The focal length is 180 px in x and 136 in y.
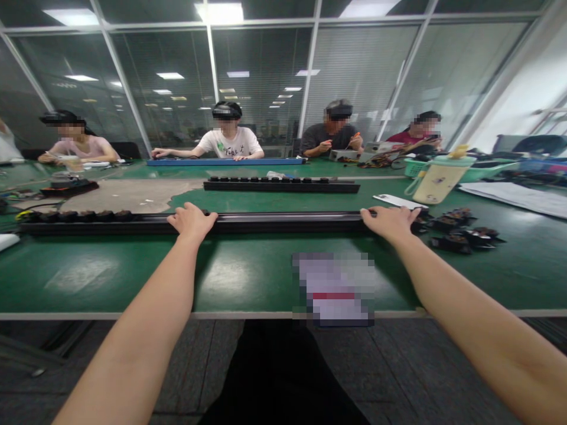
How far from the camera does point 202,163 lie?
1234 mm

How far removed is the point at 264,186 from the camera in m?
0.757

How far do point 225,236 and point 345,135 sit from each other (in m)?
1.810

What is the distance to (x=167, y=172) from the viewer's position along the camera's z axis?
49.71 inches

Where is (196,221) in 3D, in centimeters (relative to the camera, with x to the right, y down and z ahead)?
(-16.9, 2.3, 33.5)

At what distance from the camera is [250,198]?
66.3 cm

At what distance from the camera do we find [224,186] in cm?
74.5

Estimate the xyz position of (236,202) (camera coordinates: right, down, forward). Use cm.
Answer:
(-16.2, -4.5, 62.2)

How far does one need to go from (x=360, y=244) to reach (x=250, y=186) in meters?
0.503

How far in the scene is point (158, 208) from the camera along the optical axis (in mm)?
536

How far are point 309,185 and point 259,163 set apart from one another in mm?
660

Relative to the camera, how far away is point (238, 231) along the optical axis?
44.1 centimetres

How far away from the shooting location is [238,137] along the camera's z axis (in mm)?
1594

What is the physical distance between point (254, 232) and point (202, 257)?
0.470ft

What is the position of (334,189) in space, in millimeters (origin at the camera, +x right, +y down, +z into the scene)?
(197, -119, 789)

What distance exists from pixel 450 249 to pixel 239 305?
444mm

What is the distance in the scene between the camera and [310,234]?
0.448 meters
